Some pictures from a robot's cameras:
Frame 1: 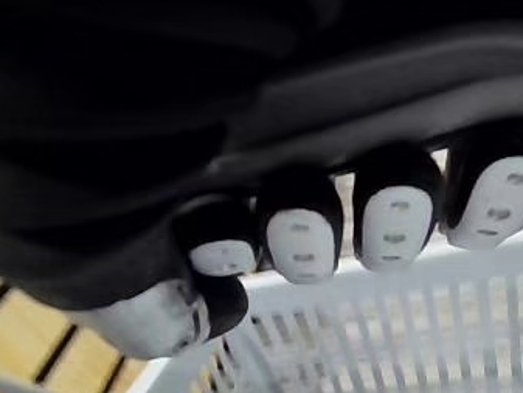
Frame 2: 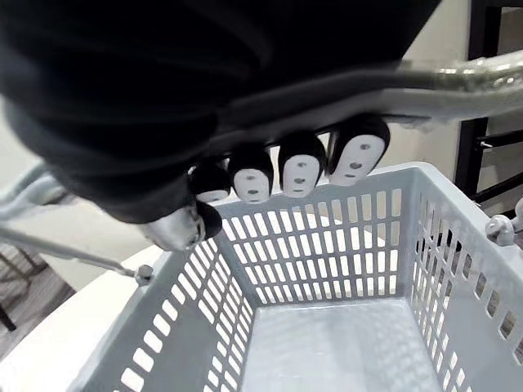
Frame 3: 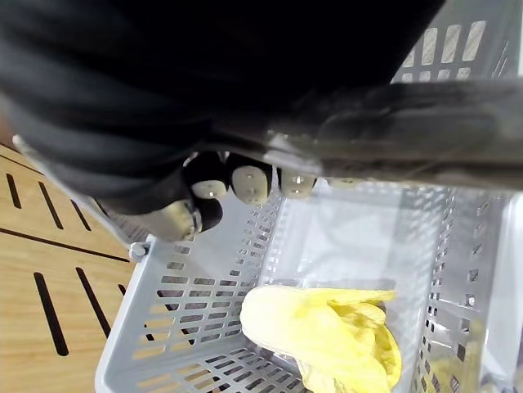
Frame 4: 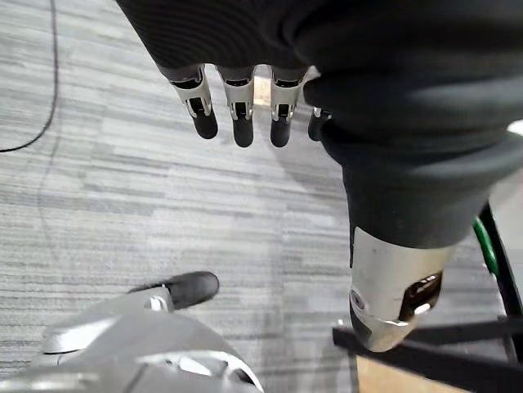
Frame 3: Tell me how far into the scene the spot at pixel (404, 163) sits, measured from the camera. 0.058m
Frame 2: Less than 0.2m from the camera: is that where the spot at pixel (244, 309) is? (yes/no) no
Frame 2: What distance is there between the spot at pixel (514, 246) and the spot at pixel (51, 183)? 0.237m
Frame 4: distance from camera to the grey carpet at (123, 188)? 0.580m
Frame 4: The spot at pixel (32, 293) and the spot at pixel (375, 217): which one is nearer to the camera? the spot at pixel (375, 217)
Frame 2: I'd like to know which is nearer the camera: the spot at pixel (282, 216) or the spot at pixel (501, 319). the spot at pixel (501, 319)
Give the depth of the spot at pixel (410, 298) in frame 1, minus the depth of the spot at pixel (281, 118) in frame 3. 0.215m
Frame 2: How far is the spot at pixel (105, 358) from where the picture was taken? 0.158m
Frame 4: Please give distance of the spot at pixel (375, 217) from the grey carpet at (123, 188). 0.629m
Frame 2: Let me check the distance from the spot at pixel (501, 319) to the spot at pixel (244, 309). 0.281m
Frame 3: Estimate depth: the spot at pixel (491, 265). 0.119m
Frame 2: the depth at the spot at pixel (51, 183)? 0.092m
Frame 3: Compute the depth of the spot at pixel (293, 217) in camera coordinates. 0.393m
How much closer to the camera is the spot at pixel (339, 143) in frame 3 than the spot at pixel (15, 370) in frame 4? 0.366m
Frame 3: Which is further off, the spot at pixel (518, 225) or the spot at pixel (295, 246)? the spot at pixel (295, 246)
